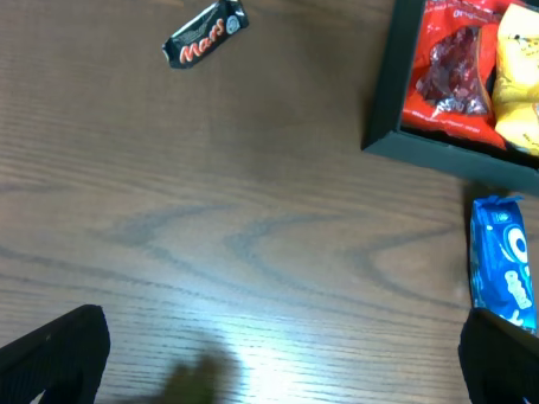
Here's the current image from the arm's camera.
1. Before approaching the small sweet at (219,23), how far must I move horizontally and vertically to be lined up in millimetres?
Left 54 mm; up 56 mm
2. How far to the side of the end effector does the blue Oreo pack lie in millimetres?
Right 186 mm
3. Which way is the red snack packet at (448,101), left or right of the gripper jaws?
Right
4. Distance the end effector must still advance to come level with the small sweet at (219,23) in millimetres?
295 mm
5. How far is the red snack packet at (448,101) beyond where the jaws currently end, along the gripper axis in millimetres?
255 mm
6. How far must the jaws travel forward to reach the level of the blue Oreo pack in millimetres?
189 mm
